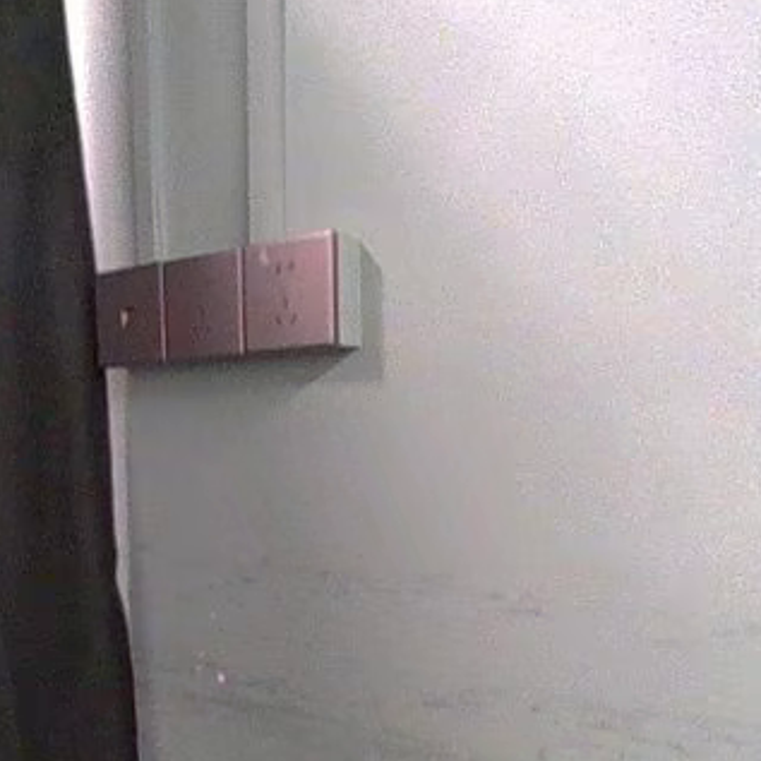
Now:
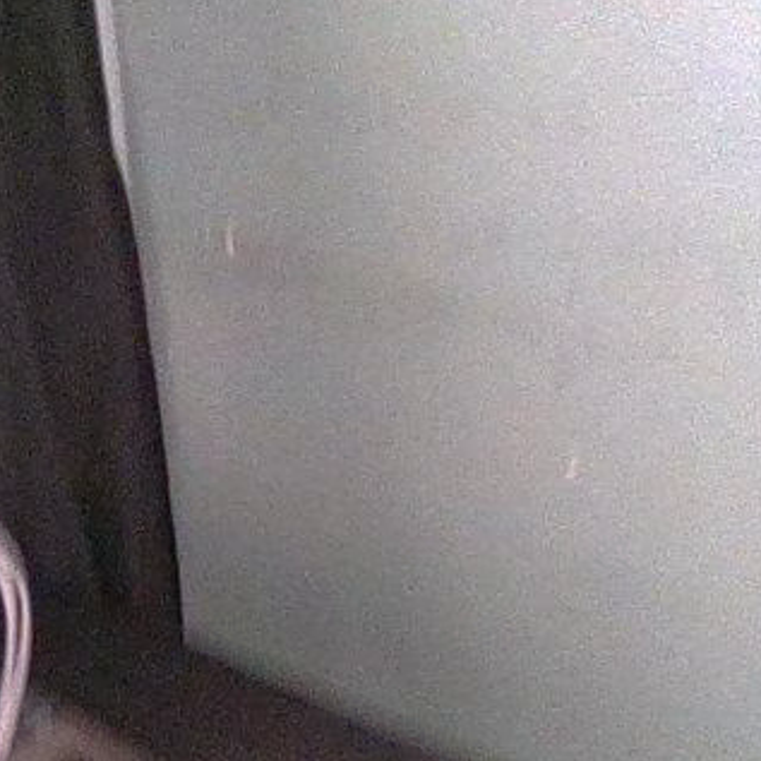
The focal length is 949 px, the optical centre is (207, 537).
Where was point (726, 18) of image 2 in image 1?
[653, 531]
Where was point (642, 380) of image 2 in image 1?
out of view
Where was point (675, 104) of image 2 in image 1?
[620, 594]
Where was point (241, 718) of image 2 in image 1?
out of view
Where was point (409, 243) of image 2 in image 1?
[388, 691]
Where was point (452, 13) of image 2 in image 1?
[421, 504]
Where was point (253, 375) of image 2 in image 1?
out of view
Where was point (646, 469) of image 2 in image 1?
out of view
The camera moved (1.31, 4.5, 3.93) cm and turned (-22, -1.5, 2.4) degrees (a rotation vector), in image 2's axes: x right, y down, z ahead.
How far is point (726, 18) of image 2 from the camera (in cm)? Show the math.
In image 1: (653, 531)
Lens distortion: too large to triangulate
Depth: about 53.2 cm
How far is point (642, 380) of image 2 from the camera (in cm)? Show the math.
In image 1: out of view, so can't triangulate
Depth: about 64.9 cm
